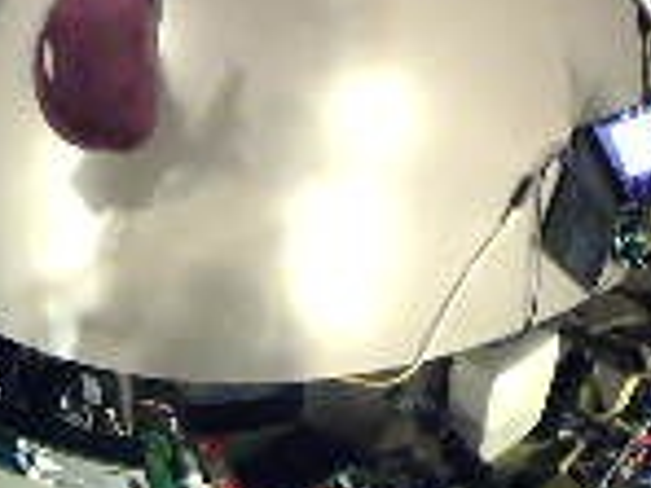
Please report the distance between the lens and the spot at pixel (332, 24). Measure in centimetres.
That's 28.0 cm.
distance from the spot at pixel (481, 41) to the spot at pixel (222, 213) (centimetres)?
39.8 cm
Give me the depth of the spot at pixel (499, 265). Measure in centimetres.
About 49.5 cm.
